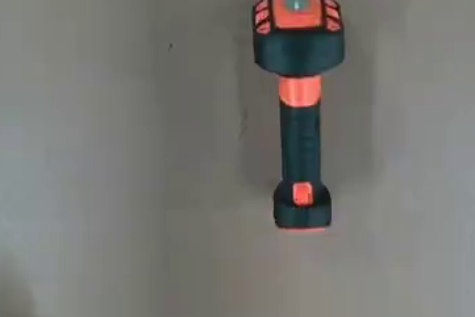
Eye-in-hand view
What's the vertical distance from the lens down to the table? roughly 45.4 cm
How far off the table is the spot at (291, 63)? roughly 8.6 cm
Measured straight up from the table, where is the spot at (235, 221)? roughly 0.0 cm
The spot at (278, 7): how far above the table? roughly 4.7 cm
